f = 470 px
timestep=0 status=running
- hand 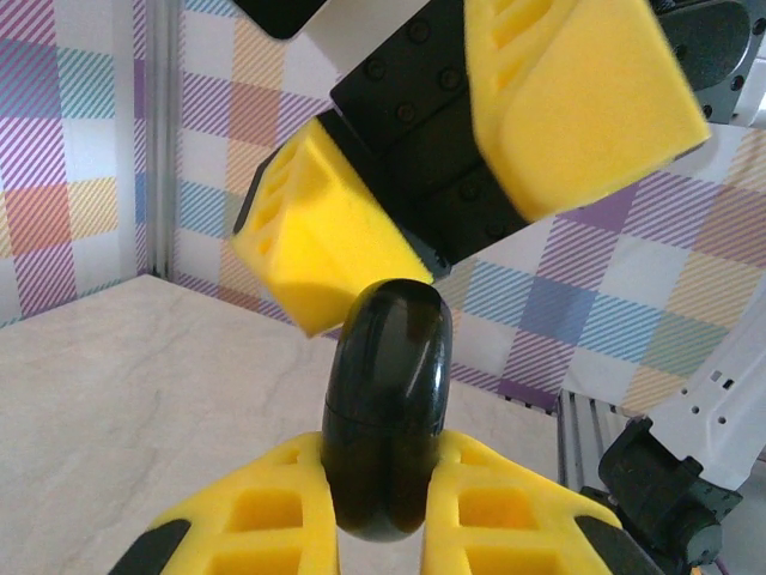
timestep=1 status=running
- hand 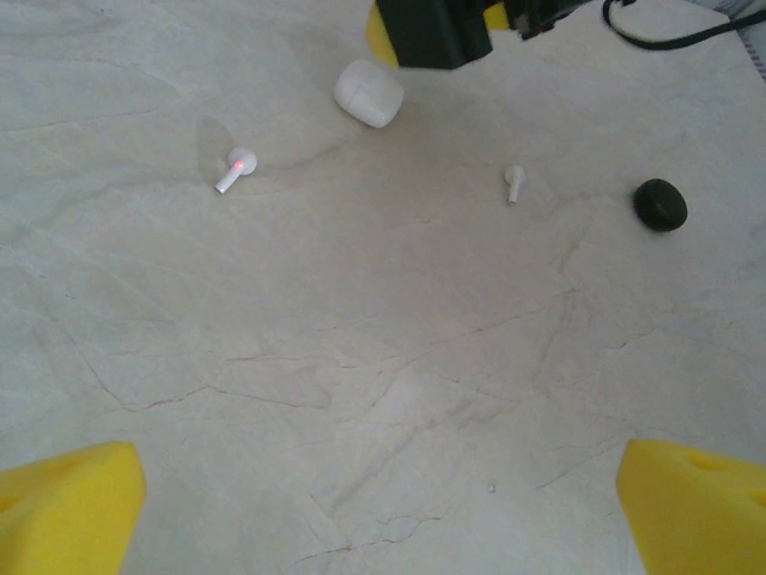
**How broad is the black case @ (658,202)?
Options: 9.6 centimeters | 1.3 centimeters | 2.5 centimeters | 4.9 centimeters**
4.9 centimeters

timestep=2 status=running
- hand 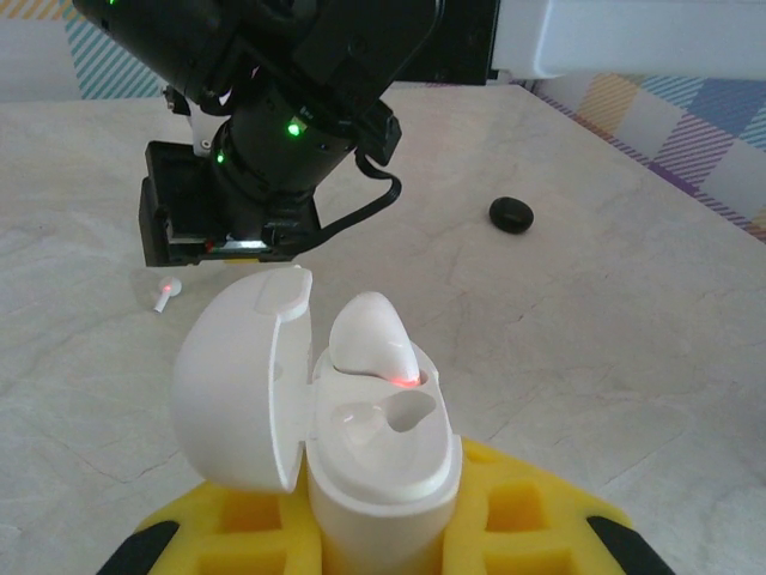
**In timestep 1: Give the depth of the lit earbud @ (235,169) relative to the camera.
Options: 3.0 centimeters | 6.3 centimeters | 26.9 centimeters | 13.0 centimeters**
26.9 centimeters

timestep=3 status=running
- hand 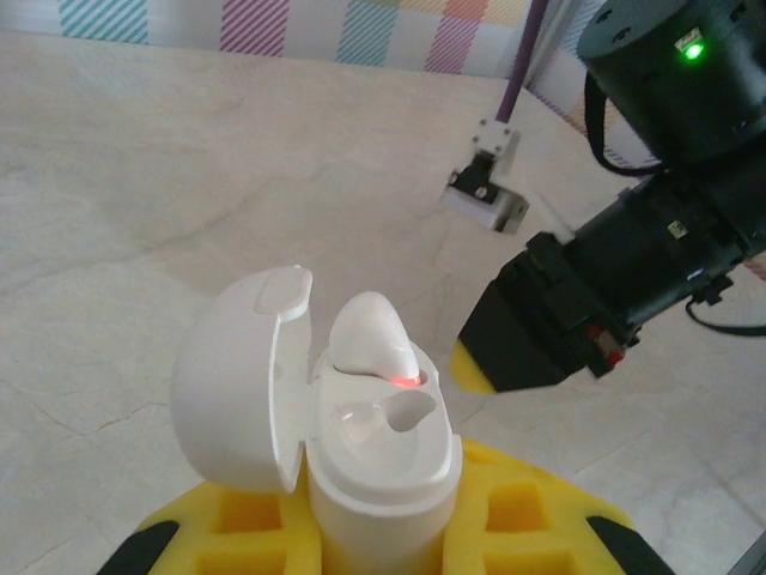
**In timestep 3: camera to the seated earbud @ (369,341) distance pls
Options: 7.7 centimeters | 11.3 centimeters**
7.7 centimeters

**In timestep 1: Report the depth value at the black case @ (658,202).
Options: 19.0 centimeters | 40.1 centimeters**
40.1 centimeters

